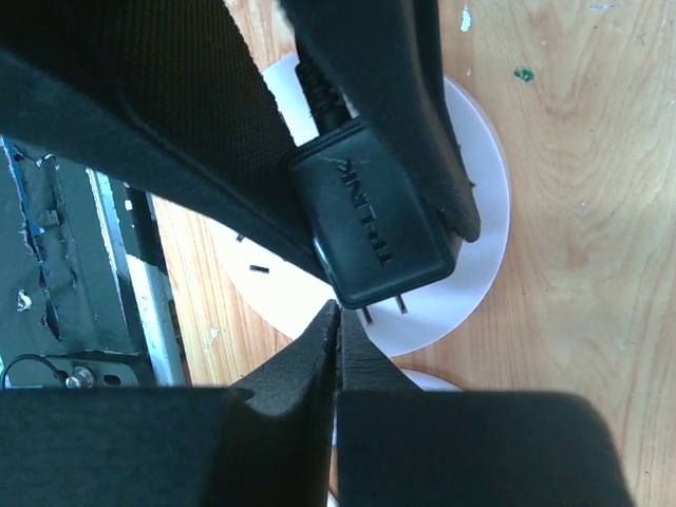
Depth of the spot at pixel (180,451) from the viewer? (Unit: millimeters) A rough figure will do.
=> 32 mm
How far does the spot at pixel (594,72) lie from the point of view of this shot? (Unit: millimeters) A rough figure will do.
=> 133 mm
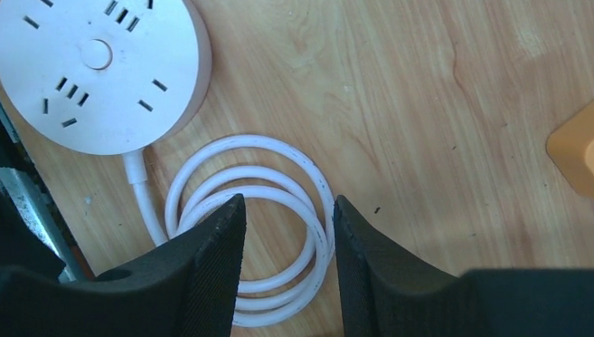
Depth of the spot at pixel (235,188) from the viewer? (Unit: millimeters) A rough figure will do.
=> 225 mm
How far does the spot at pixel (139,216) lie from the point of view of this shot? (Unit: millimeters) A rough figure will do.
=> 238 mm
